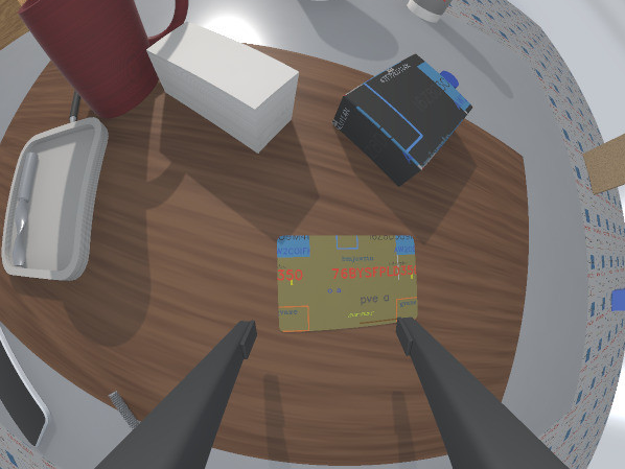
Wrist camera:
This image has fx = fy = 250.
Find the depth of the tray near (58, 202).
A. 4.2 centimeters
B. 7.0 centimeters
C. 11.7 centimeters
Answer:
C.
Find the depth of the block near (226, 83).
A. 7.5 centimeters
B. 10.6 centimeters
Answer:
B.
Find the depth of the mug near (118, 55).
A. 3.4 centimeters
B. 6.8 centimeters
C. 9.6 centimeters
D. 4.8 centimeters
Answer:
C.
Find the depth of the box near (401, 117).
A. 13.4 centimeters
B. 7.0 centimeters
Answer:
A.
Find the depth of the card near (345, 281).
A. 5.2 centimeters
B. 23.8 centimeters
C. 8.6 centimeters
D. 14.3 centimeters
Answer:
D.
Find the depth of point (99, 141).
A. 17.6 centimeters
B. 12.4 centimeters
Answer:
B.
